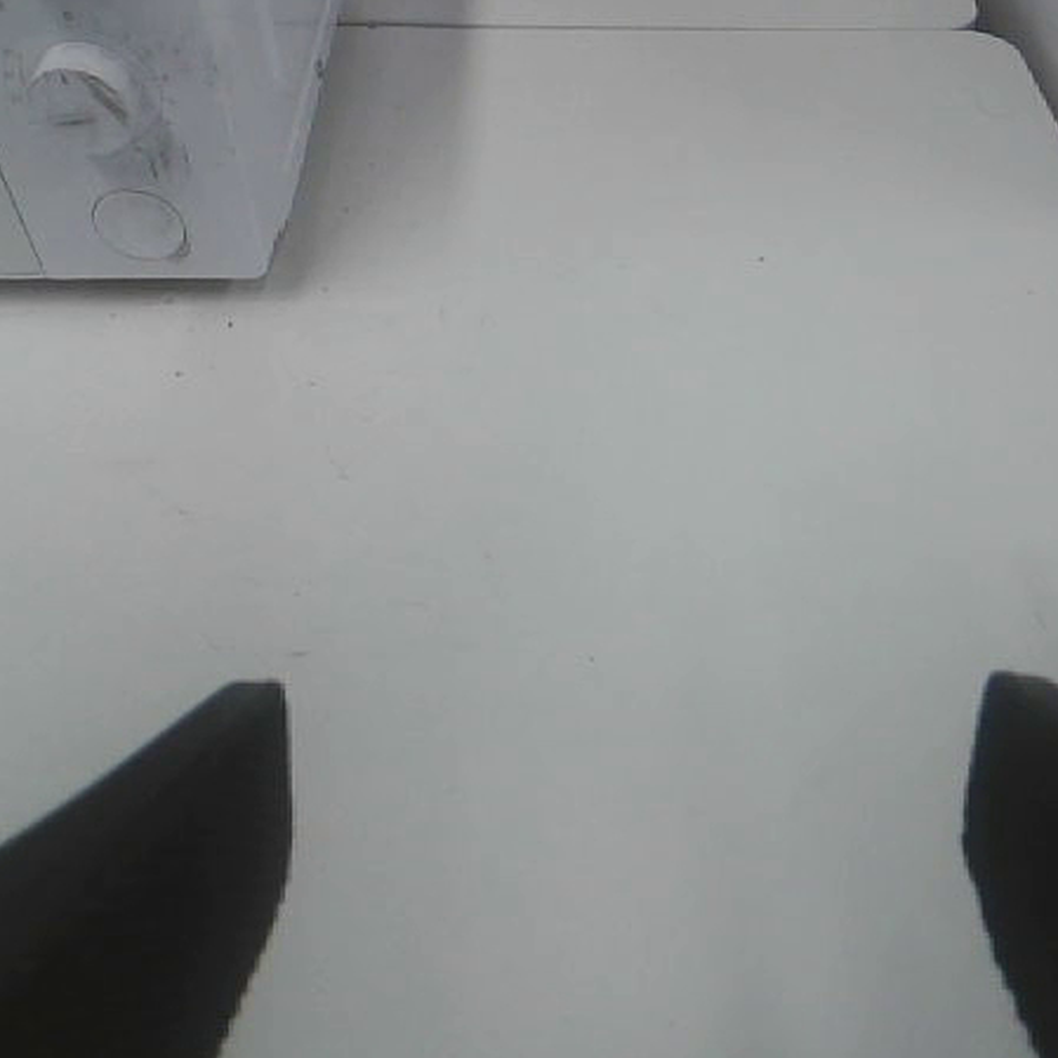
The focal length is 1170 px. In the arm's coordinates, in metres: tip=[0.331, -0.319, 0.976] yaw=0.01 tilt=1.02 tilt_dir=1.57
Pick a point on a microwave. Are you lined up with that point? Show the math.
Microwave: pixel (100, 90)
Where the gripper would land if it went straight down: below the picture
Offset right in the picture ≈ -0.180 m
Offset up in the picture ≈ 0.313 m
Picture right, in the arm's axes = (cos(yaw), sin(yaw)) = (cos(0.01), sin(0.01)) = (1.000, 0.010)
Picture up, in the arm's axes = (-sin(yaw), cos(yaw)) = (-0.010, 1.000)
Move = offset right × picture right + offset up × picture up = -0.180 × (1.000, 0.010) + 0.313 × (-0.010, 1.000) = (-0.183, 0.311) m
Target = tip + move = (0.331, -0.319) + (-0.183, 0.311) = (0.148, -0.008) m
Length of the move = √((-0.183)² + 0.311²) = 0.361 m
Lined up (within 0.02 m)? 0.361 ≥ 0.02, so no
